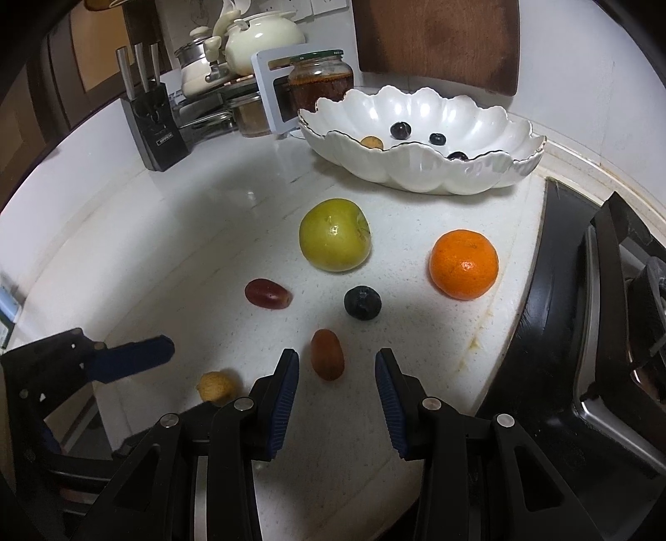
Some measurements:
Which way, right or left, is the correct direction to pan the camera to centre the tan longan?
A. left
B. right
A
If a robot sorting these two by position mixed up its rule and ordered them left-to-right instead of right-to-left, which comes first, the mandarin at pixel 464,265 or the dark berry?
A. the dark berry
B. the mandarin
A
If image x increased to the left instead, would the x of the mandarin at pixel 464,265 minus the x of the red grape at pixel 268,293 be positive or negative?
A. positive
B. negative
B
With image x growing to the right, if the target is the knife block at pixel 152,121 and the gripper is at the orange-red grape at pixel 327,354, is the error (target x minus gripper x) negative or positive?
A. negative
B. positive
A
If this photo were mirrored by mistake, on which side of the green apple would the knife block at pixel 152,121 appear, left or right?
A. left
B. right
B
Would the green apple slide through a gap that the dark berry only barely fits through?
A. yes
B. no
B
